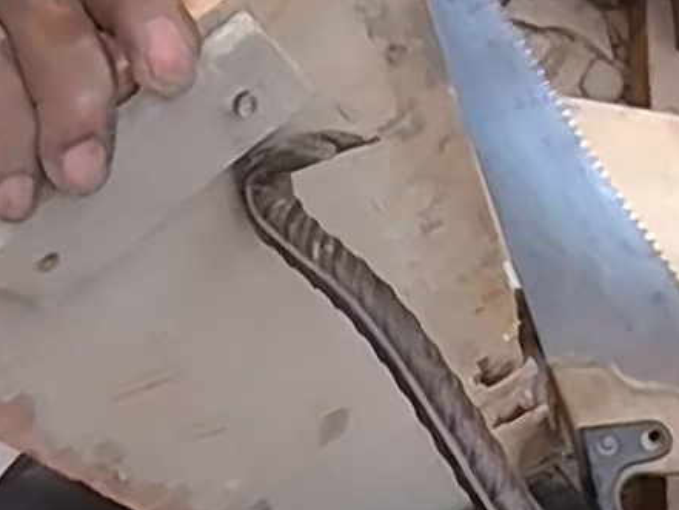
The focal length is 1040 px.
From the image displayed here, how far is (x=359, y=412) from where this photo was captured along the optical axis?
0.524 meters

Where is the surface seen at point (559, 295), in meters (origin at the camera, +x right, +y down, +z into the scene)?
(0.139, 0.025, 0.667)

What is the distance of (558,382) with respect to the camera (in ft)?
2.168

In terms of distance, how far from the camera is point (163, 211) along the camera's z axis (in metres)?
0.313

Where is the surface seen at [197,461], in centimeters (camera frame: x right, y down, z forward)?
(-6.4, 9.3, 47.4)

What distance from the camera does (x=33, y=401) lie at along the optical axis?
36.6 centimetres

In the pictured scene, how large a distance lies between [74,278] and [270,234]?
6.1 centimetres

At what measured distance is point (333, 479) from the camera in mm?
576

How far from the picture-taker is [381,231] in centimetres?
40.8

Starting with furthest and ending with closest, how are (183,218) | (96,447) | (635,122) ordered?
1. (635,122)
2. (96,447)
3. (183,218)

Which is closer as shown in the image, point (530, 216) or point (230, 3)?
point (230, 3)

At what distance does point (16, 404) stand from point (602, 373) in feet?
1.330

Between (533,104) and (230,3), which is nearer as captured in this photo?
(230,3)

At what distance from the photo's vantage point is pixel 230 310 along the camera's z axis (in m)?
0.388

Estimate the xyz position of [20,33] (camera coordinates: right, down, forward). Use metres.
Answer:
(-0.082, -0.057, 0.264)

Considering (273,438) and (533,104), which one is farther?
(533,104)

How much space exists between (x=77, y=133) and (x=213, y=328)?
148mm

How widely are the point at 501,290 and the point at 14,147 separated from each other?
29.6 cm

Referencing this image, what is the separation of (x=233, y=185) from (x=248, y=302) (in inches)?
3.18

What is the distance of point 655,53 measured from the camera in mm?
877

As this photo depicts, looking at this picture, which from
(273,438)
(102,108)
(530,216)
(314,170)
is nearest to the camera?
(102,108)

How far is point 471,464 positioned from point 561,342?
377mm

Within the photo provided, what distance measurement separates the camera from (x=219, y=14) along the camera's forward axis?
276mm
